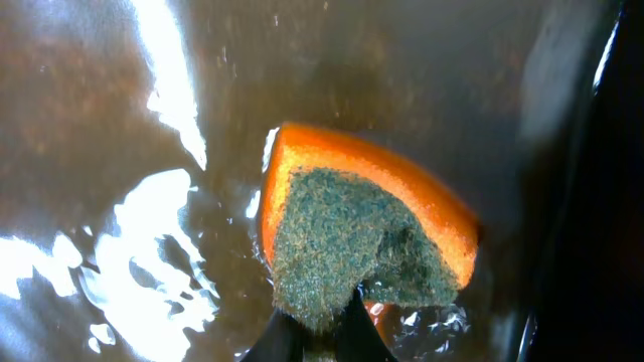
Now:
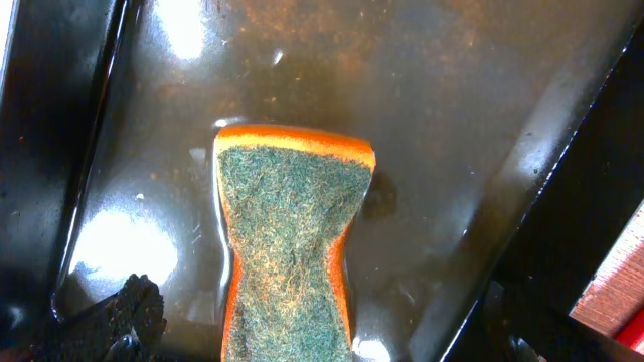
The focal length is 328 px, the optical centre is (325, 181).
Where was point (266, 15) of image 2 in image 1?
[73, 98]
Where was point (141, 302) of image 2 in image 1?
on the gripper
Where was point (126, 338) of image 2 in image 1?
on the gripper
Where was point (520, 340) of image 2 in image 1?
on the gripper
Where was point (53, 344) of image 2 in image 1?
on the gripper
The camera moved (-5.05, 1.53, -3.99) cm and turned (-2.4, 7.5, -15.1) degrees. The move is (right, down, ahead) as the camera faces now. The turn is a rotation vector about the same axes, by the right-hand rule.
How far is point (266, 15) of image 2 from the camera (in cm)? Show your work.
Match in image 1: (73, 98)
Lens distortion: small
With the camera's turn undone = (73, 98) rotated by (2.4, -7.5, 15.1) degrees = (30, -5)
Disparity in x = 30 - 266 = -236 px
Pixels from centre = 30 - 325 = -295 px
Depth = (focal length * move right - pixels from centre * move ahead) / disparity = (328 * (-5.05) - (-295) * (-3.99)) / (-236) = (-1656.4 - 1177.05) / (-236) = -2833.45 / (-236) = 12.0 cm
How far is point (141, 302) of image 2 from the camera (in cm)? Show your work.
Match in image 1: it moves with the camera, so can't triangulate
Depth by eye: about 8.6 cm
